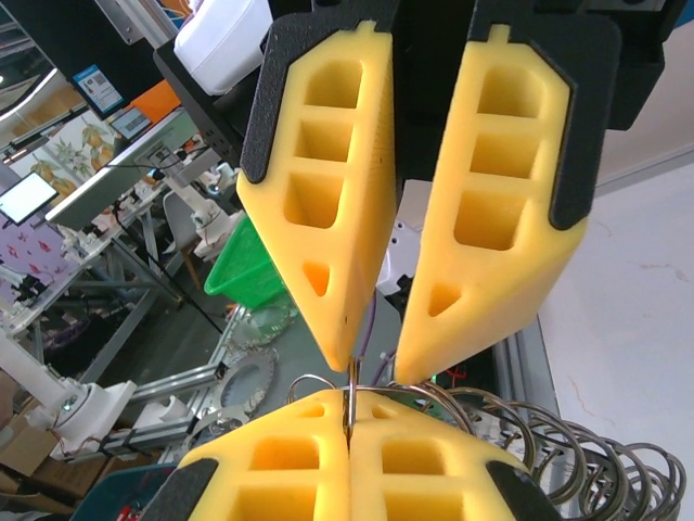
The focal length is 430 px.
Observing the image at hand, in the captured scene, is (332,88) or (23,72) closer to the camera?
(332,88)

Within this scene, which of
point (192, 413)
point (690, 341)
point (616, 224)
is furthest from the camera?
point (192, 413)

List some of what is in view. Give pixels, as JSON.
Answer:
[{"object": "keyring", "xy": [537, 440]}]

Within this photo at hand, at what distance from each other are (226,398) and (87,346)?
332.9cm

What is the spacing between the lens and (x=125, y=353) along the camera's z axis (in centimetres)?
367.9

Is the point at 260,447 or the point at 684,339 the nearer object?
the point at 260,447

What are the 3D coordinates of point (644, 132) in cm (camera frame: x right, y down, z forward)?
(43.7, -18.6, 61.5)

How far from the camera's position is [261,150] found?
0.273 feet

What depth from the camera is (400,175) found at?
13.1cm

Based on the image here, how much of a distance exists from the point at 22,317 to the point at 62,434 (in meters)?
3.030

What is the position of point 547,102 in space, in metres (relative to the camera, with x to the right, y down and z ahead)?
(0.035, -0.027, 0.073)

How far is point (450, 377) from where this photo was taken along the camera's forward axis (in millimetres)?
482

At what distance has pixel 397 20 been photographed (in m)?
0.088

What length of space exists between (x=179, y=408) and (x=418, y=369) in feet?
2.698

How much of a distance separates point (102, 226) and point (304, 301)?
405.0 centimetres

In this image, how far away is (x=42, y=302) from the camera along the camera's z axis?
3.242 metres

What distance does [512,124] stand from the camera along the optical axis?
73 millimetres

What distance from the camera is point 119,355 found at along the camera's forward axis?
3725 millimetres
